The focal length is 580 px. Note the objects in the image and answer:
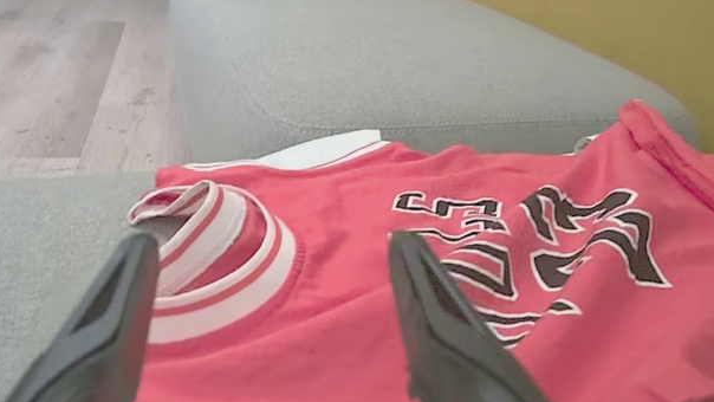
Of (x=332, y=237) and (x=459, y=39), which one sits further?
(x=459, y=39)

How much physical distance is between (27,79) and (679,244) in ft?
5.36

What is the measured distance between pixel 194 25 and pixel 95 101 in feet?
1.88

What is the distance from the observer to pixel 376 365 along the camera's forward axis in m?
0.21

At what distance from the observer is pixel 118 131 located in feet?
4.17

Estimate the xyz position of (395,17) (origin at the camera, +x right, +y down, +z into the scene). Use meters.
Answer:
(0.052, -0.263, 0.841)

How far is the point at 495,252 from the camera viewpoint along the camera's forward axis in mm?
271

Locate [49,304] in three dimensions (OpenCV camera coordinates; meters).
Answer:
(-0.132, 0.045, 0.232)

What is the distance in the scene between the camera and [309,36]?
74.9cm

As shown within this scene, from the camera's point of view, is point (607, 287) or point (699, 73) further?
point (699, 73)

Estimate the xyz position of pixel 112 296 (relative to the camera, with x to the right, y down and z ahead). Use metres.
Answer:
(-0.039, 0.015, 0.087)

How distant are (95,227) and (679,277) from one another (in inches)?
11.64

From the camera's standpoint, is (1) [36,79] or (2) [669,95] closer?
(2) [669,95]

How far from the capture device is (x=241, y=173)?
350mm

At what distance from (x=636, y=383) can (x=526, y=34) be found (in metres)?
0.76

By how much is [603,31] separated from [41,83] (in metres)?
1.34

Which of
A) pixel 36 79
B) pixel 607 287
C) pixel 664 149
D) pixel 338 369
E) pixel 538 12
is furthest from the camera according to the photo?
pixel 36 79

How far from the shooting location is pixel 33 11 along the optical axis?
7.062 feet

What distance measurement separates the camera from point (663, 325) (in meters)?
0.26

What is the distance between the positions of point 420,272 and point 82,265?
0.714 ft

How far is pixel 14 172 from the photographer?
104.6 cm

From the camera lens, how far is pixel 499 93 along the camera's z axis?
0.66 metres

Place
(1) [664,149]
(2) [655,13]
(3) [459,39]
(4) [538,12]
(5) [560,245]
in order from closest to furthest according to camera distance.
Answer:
(5) [560,245] → (1) [664,149] → (3) [459,39] → (2) [655,13] → (4) [538,12]
